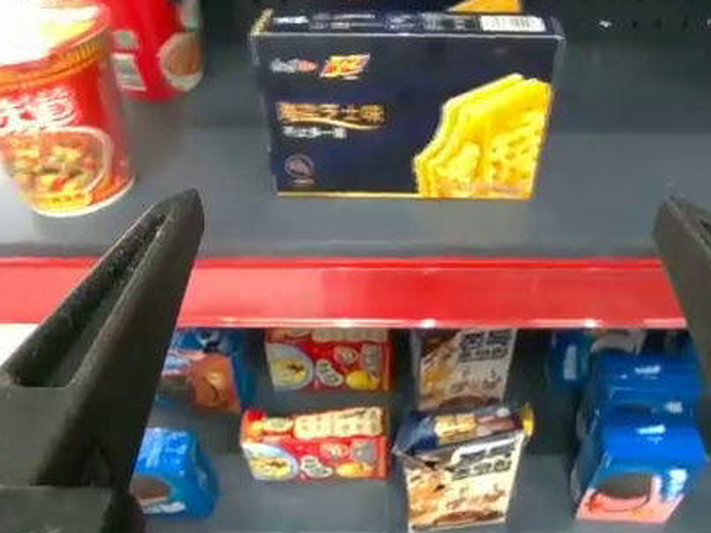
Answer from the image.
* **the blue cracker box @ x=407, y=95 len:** 6.0 inches
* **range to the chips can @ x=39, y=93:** 11.2 inches
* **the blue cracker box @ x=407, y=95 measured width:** 4.0 inches
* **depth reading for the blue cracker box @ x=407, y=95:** 11.9 inches
